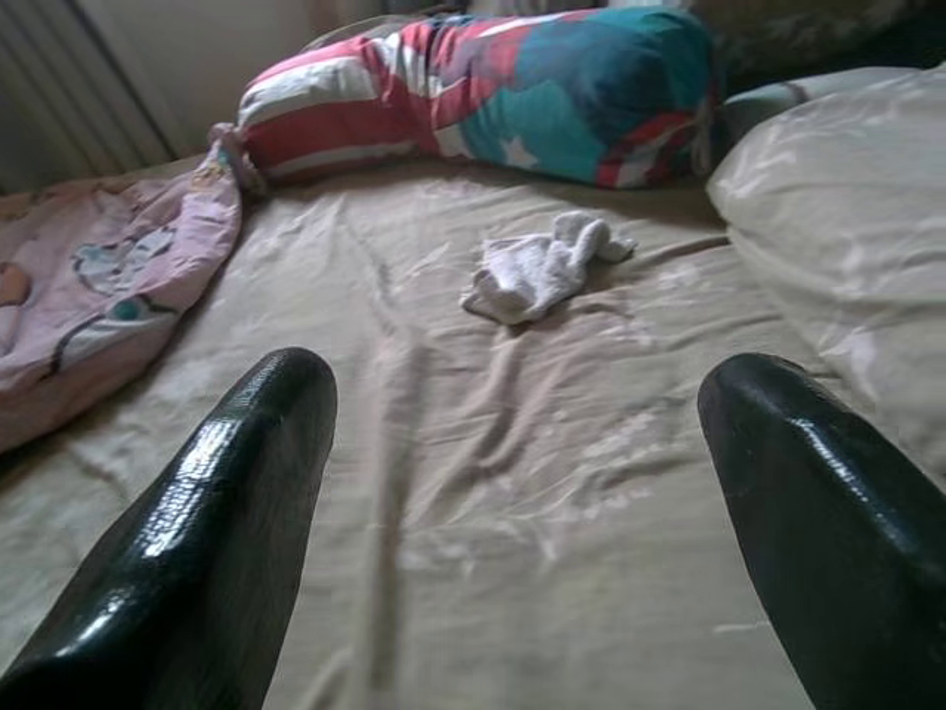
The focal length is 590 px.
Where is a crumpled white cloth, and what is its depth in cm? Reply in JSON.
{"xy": [540, 268], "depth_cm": 63.6}
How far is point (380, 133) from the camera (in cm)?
94.5
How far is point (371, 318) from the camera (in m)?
0.67
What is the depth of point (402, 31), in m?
0.91
